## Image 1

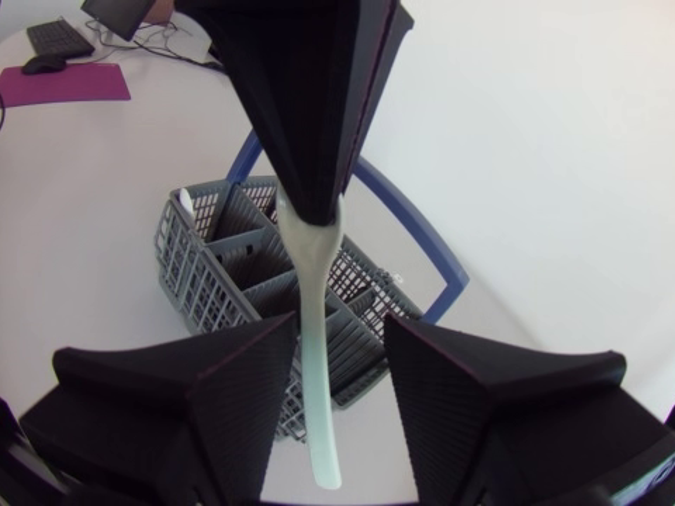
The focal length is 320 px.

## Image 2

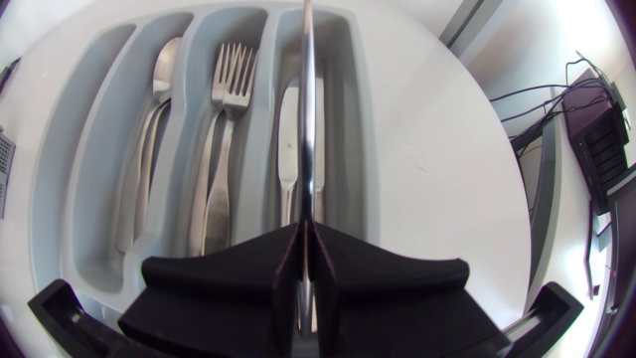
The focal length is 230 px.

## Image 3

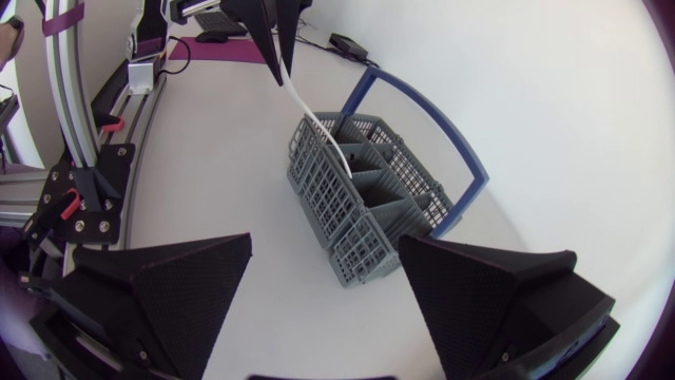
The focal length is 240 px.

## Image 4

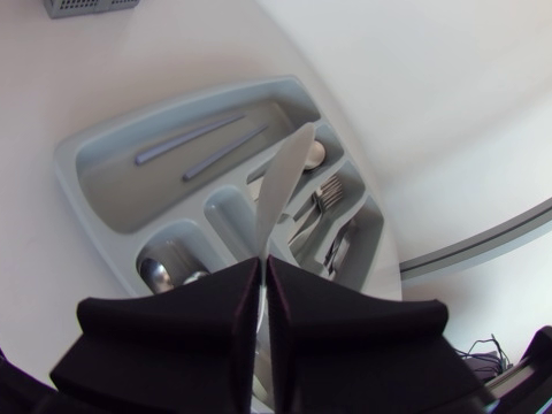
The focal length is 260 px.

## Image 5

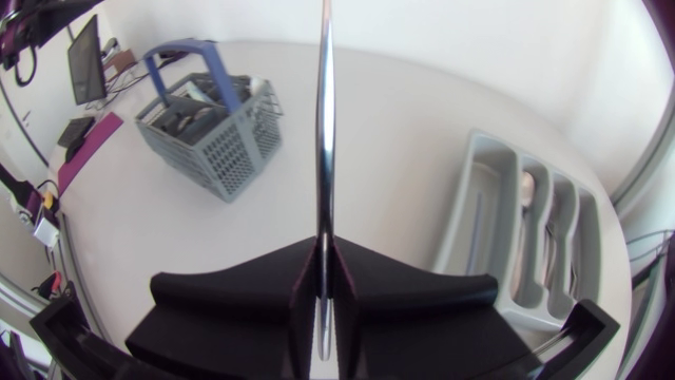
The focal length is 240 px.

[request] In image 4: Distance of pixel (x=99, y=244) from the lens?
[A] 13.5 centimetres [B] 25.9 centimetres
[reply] [A]
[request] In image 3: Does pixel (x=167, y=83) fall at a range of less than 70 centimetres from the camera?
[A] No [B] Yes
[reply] [B]
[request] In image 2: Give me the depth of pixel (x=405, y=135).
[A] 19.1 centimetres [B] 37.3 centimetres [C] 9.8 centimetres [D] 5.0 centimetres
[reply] [A]
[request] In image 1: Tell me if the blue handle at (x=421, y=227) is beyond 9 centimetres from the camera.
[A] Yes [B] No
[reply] [A]
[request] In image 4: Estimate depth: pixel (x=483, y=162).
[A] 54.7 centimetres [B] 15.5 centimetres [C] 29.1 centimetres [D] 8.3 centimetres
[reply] [A]
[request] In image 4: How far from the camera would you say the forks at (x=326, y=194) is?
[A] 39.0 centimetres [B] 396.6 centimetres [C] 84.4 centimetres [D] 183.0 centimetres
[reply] [A]
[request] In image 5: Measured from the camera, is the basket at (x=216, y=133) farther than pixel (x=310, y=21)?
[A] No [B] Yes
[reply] [A]
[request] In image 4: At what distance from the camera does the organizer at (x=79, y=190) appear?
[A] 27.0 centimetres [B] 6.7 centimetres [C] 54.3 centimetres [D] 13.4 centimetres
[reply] [D]
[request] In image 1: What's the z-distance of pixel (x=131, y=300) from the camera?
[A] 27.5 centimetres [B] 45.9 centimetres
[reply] [A]
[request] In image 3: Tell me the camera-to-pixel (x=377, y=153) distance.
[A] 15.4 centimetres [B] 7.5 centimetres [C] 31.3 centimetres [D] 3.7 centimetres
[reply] [C]
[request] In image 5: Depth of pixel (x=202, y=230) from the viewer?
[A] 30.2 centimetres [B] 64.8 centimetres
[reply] [A]
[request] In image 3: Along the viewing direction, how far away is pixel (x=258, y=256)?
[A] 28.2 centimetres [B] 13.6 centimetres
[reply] [A]
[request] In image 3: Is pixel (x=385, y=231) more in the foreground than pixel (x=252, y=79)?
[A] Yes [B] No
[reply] [A]
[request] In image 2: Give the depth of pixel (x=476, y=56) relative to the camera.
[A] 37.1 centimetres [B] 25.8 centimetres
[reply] [B]
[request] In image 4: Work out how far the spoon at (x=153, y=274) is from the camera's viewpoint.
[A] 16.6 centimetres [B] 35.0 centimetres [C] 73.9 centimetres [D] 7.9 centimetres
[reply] [A]
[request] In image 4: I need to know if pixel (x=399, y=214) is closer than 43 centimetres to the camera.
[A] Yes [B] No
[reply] [B]
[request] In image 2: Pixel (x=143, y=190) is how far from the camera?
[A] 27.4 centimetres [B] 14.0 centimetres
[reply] [B]
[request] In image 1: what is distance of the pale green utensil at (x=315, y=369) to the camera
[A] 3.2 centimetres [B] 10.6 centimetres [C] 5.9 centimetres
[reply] [B]
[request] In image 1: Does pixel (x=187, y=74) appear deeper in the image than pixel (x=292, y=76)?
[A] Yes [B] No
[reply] [A]
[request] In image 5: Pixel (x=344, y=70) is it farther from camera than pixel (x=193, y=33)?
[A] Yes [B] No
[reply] [B]
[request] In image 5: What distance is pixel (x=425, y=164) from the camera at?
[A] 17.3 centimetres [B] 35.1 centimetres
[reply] [B]
